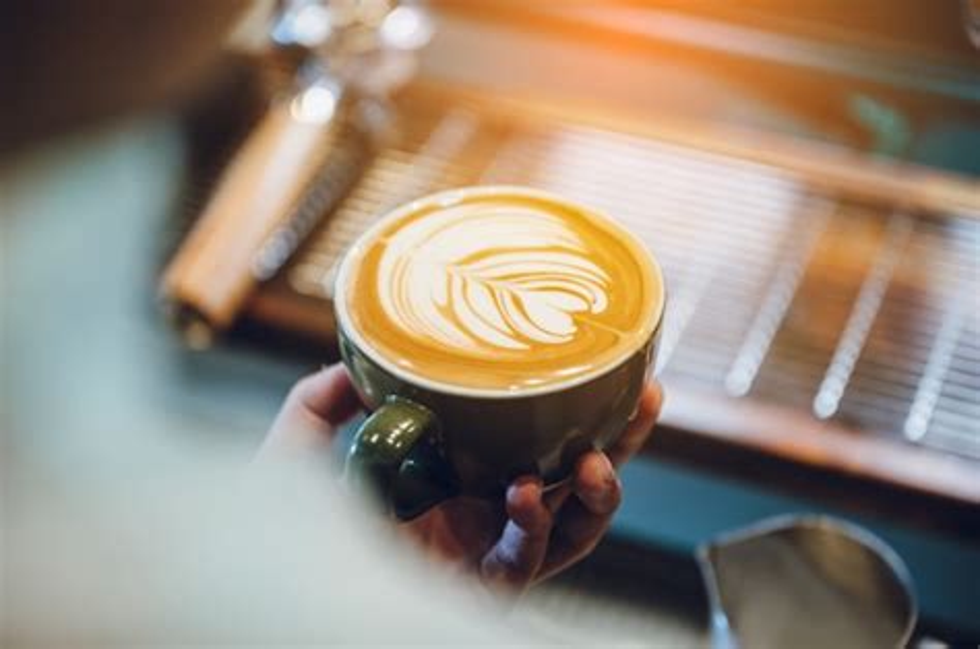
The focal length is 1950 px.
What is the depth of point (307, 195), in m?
0.858
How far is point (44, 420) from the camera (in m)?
0.792
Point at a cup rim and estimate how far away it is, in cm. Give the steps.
Location: (451, 201)
Edges: (331, 292), (662, 296)
Size in the image = √((662 - 331)² + (296 - 292)²) = 331 px
Real size ≈ 10.3 cm
Distance = focal length · real size / size in the image = 1950 · 10.3 / 331 = 60.7 cm
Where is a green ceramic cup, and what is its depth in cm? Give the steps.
Location: (476, 420)
Edges: (356, 433), (637, 404)
Size in the image = √((637 - 356)² + (433 - 404)²) = 282 px
Real size ≈ 8.4 cm
Distance = focal length · real size / size in the image = 1950 · 8.4 / 282 = 58.1 cm
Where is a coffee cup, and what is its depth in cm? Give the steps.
Location: (491, 340)
Edges: (350, 464), (623, 228)
Size in the image = √((623 - 350)² + (464 - 228)²) = 361 px
Real size ≈ 10.9 cm
Distance = focal length · real size / size in the image = 1950 · 10.9 / 361 = 58.9 cm
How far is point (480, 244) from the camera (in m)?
0.622
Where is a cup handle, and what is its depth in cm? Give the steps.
Location: (402, 459)
Edges: (377, 410), (424, 511)
Size in the image = √((424 - 377)² + (511 - 410)²) = 111 px
Real size ≈ 3.3 cm
Distance = focal length · real size / size in the image = 1950 · 3.3 / 111 = 58.0 cm
